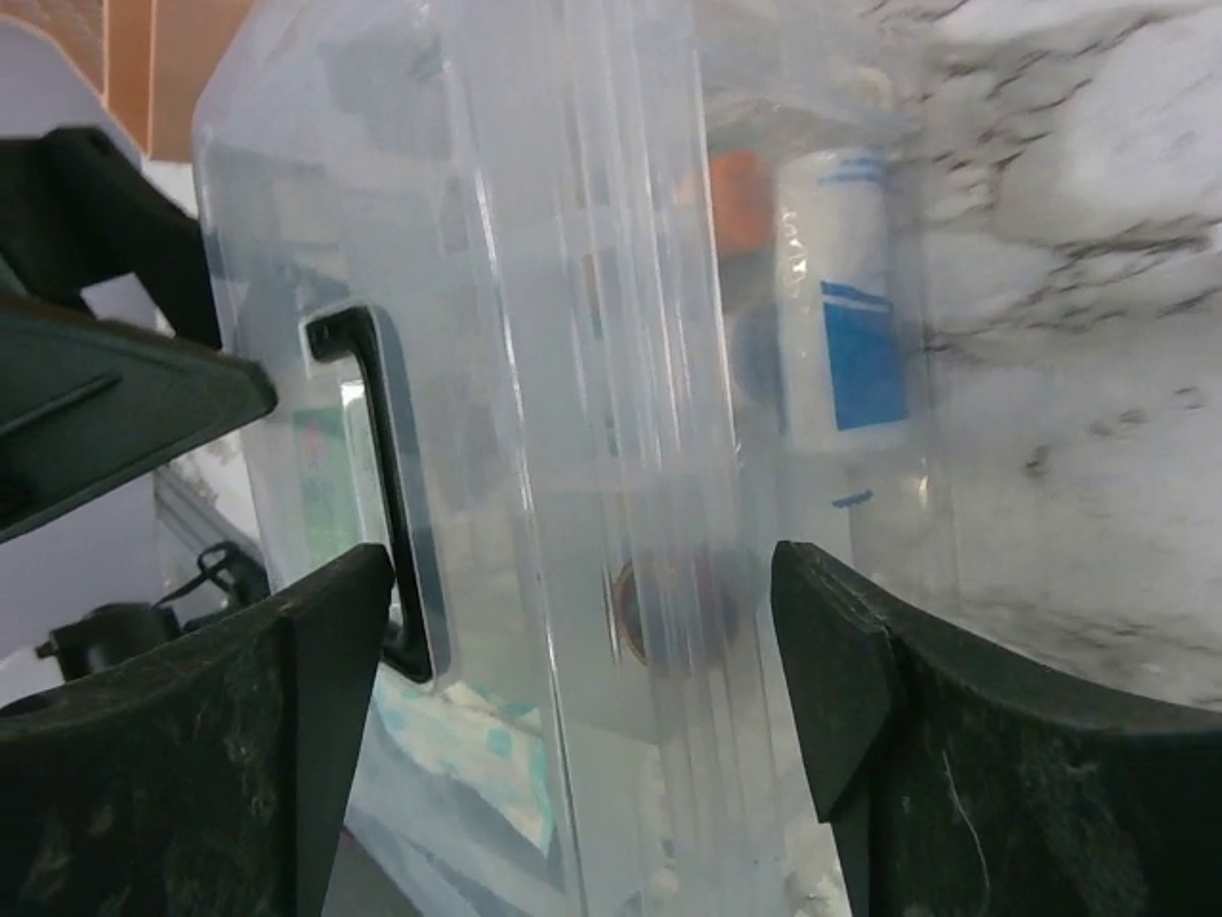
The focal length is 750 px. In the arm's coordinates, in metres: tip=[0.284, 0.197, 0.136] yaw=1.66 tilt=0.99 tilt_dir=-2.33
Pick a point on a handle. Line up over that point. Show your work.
Handle: pixel (337, 335)
Spot straight below the gripper: (863, 463)
Error right in the image ~ -0.057 m
Error up in the image ~ 0.042 m
Image right, in the arm's axes = (cos(yaw), sin(yaw)) = (cos(1.66), sin(1.66)) = (-0.089, 0.996)
Image up, in the arm's axes = (-sin(yaw), cos(yaw)) = (-0.996, -0.089)
Move = error right * image right + error up * image up = -0.057 * (-0.089, 0.996) + 0.042 * (-0.996, -0.089) = (-0.037, -0.061) m
Goal = tip + move = (0.284, 0.197) + (-0.037, -0.061) = (0.247, 0.136) m
Length of the move = sqrt((-0.037)**2 + (-0.061)**2) = 0.071 m
Already lined up (within 0.02 m)? 0.071 >= 0.02, so no
